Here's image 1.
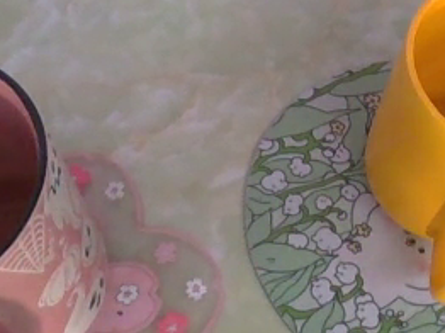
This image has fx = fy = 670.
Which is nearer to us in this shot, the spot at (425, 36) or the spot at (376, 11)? The spot at (425, 36).
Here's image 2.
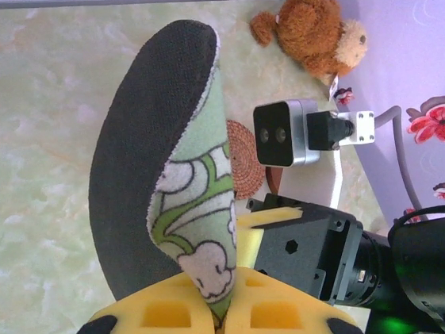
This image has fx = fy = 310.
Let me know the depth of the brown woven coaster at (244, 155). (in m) 0.430 m.
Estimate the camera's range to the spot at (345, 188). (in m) 0.569 m.
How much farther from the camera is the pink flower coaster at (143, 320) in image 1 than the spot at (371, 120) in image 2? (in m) 0.108 m.
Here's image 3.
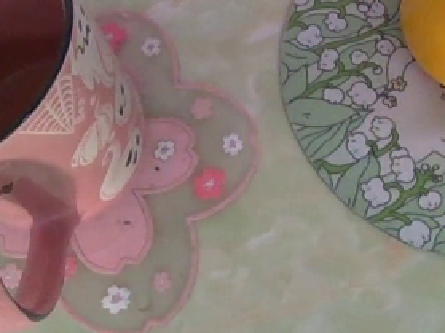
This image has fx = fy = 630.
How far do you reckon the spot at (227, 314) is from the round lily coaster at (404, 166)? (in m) 0.103 m.
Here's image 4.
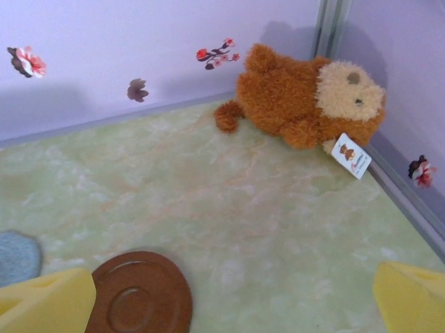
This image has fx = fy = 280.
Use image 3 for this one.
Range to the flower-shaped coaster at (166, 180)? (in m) 0.293 m.
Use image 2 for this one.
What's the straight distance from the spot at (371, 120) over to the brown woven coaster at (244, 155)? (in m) 0.245 m.
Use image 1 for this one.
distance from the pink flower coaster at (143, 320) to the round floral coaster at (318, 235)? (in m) 0.091 m.
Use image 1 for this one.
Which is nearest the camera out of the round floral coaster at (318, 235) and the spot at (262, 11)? The round floral coaster at (318, 235).
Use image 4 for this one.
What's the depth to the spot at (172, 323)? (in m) 0.241 m.
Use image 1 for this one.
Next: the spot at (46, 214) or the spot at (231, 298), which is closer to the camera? The spot at (46, 214).
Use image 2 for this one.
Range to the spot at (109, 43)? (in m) 0.349 m.
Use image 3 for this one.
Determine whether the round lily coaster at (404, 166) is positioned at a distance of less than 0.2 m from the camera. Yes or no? No.
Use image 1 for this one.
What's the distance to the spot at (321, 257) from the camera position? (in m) 0.311 m.
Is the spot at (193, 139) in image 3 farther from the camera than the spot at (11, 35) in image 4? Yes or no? No.
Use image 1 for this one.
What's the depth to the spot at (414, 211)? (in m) 0.287 m.
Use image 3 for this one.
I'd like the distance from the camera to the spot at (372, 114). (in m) 0.291 m.
